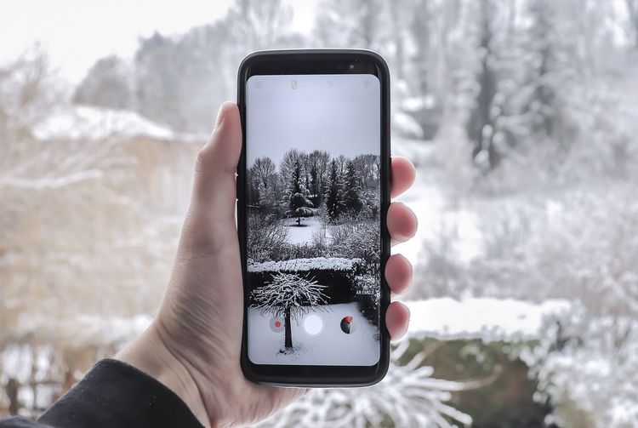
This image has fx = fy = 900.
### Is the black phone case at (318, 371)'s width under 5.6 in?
Yep.

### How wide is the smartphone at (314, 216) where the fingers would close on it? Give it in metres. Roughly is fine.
Around 0.07 m, I'd say.

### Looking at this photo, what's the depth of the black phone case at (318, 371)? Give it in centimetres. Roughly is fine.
It's roughly 41 cm from the lens.

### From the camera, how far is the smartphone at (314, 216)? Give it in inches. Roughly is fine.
It's about 16 in away.

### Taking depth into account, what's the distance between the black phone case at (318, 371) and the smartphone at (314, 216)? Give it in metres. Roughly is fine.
Close to 0.07 m.

